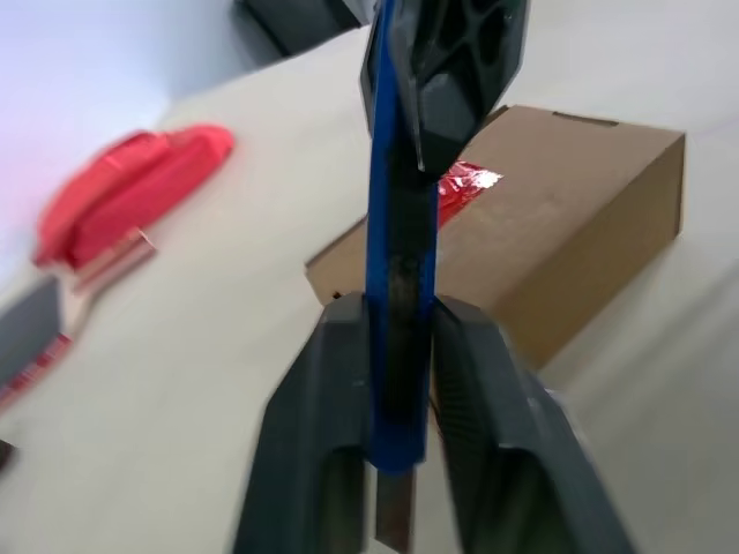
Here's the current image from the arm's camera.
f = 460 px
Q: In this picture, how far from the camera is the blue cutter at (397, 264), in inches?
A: about 3.4 inches
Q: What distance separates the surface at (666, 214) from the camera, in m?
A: about 0.191 meters
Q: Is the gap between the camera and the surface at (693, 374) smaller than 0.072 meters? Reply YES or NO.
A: NO
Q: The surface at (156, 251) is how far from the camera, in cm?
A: about 45.3 centimeters
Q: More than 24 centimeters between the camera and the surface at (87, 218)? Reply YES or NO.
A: YES
